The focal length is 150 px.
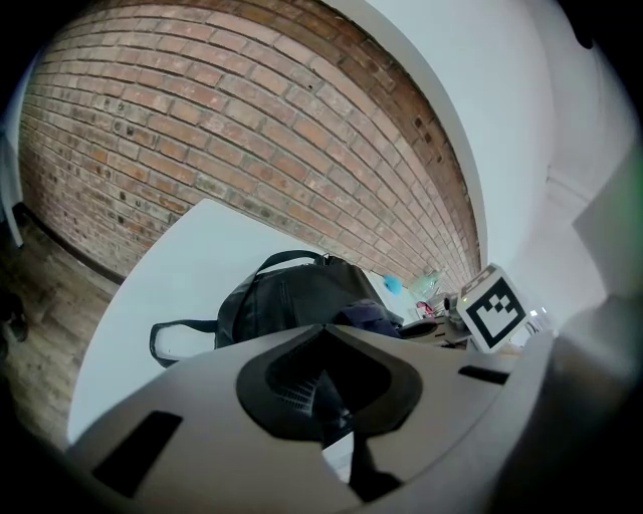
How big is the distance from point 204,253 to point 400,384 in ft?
1.188

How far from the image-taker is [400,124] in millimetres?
394

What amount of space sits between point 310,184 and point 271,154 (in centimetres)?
15.4

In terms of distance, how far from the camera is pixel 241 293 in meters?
0.220

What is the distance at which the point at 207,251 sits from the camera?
283 millimetres

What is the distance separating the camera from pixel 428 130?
0.409 meters

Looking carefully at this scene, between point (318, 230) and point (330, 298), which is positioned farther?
point (318, 230)

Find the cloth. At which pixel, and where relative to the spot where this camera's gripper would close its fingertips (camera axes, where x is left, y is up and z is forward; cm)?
[367, 319], offset (-6.2, -4.8, 10.2)

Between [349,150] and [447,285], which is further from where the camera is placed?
[447,285]

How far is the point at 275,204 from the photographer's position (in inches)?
19.12

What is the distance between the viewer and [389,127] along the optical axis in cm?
39.8

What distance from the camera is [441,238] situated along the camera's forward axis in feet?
2.625

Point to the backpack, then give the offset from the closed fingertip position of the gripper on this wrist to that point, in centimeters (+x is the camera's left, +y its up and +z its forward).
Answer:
(292,300), offset (5.2, -2.2, 11.9)

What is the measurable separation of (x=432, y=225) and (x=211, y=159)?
3.311 feet

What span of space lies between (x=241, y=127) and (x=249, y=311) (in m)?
0.468

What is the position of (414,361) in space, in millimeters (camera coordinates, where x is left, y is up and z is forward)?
(-40, -46, 50)

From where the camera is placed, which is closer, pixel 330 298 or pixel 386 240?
pixel 330 298

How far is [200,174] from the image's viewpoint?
14.34 inches

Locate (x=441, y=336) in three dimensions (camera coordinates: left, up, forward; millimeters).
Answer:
(-136, -95, 131)
